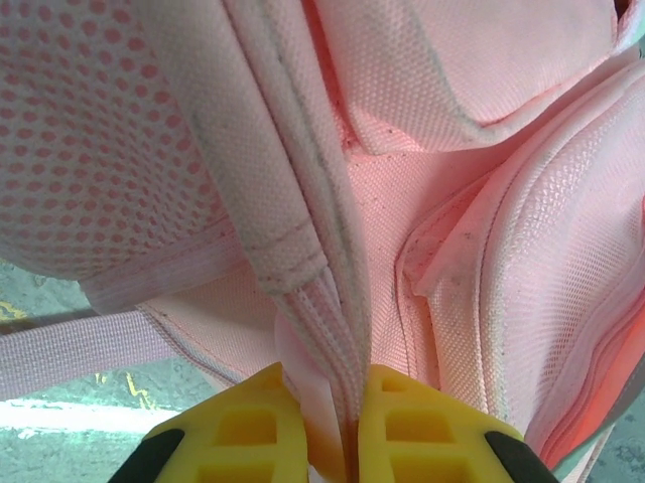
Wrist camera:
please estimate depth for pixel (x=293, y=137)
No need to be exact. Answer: 7 cm.
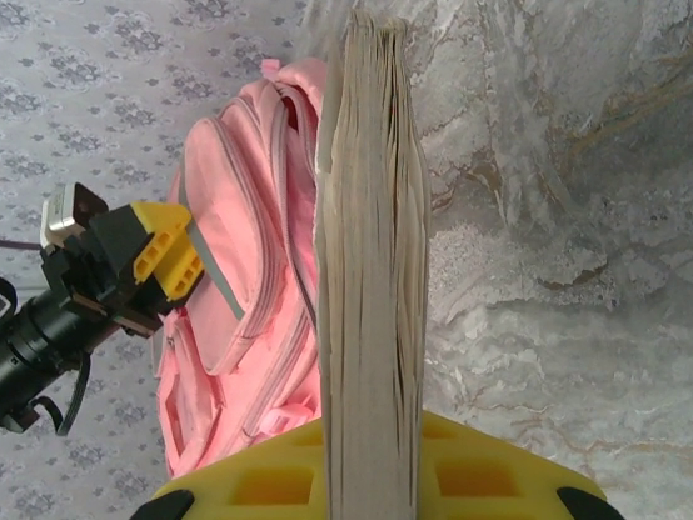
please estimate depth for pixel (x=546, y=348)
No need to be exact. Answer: 23 cm.
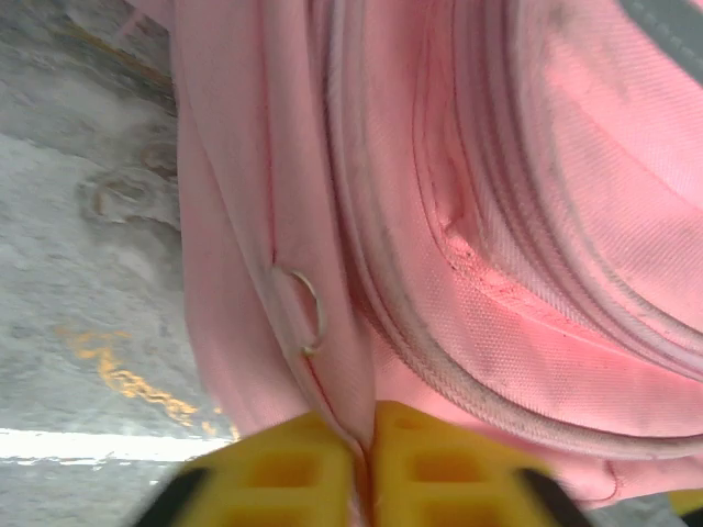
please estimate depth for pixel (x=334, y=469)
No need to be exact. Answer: 6 cm.
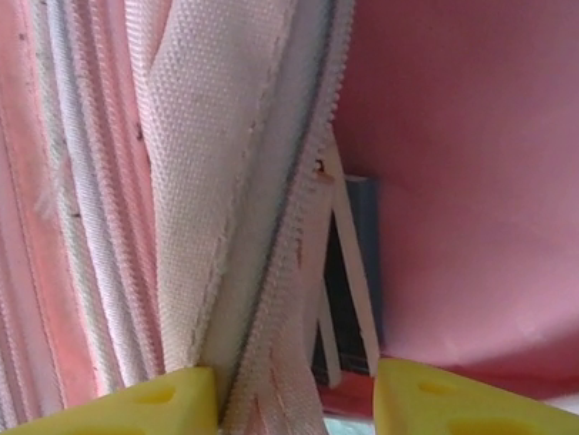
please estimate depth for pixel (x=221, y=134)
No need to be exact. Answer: 8 cm.
